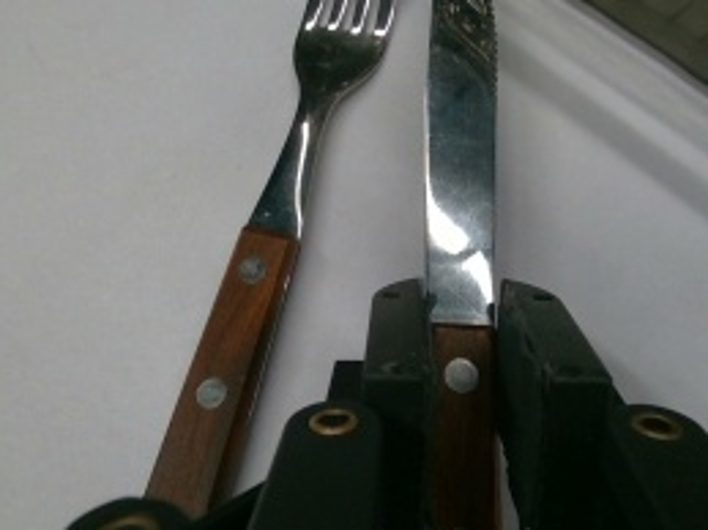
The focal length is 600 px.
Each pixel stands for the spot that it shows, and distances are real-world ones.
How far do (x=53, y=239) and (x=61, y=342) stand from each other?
2.6 centimetres

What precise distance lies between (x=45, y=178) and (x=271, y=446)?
0.282ft

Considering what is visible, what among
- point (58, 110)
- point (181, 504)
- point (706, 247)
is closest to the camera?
point (181, 504)

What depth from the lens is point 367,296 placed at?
132 mm

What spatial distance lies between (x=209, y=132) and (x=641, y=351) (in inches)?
4.46

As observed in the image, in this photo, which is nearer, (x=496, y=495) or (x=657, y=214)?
(x=496, y=495)

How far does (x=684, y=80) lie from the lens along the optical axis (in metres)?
0.147

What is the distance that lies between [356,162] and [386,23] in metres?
0.043

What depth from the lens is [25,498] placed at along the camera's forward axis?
118mm

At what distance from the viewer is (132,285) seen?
136 millimetres

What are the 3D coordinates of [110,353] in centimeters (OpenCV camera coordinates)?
(-5.1, 1.9, 13.0)

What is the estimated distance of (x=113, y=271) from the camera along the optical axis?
0.137 metres

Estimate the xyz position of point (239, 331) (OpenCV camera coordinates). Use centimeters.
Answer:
(-2.3, 1.4, 12.2)

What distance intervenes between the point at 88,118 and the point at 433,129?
0.096m

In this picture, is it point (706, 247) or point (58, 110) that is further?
point (58, 110)

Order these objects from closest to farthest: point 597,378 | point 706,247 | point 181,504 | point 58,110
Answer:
1. point 597,378
2. point 181,504
3. point 706,247
4. point 58,110

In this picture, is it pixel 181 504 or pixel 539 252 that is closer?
pixel 181 504

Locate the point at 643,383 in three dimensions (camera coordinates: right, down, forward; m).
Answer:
(0.061, 0.025, 0.119)

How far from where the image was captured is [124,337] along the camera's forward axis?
131 mm

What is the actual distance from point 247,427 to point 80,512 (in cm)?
3.5

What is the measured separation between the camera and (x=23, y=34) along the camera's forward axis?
0.170 meters

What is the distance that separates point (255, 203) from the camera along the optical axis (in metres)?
0.142

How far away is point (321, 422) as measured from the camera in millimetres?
71
